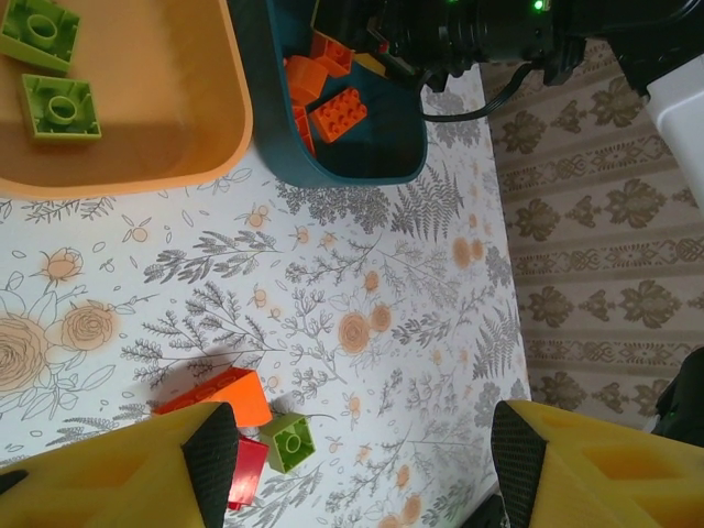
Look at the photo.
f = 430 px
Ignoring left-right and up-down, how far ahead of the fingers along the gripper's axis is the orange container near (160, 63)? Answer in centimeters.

26 cm

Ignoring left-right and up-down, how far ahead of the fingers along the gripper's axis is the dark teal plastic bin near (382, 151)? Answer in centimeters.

37 cm

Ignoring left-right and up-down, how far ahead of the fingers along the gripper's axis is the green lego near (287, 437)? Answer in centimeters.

16 cm

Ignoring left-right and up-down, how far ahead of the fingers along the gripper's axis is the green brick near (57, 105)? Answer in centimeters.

18 cm

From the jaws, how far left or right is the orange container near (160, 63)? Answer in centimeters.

14 cm to the left

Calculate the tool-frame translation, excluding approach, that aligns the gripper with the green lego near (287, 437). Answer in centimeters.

5 cm to the left and 18 cm down

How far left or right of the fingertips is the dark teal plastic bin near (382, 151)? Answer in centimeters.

2 cm to the right

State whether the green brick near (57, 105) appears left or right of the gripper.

left

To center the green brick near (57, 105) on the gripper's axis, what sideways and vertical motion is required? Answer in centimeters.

17 cm to the left and 5 cm up

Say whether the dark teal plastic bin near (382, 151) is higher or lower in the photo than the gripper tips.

higher

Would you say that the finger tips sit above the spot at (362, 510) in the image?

yes

